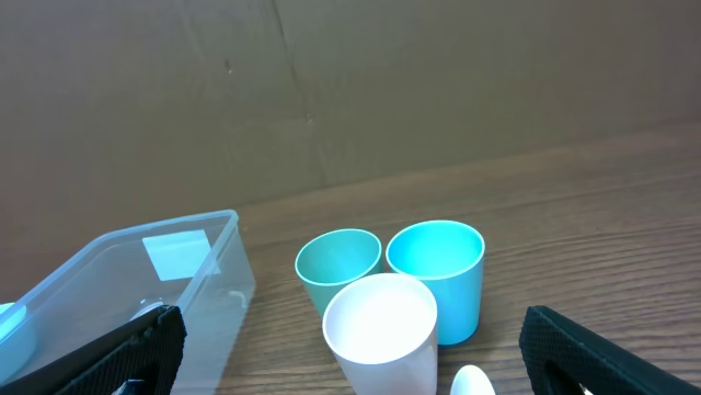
fingertip distance (the teal cup seen at (336, 259)): 244 mm
the blue cup seen at (436, 248) sideways distance from gripper: 79 mm to the right
the blue cup seen at (436, 248) offset from the fingertips along pointing direction: 200 mm
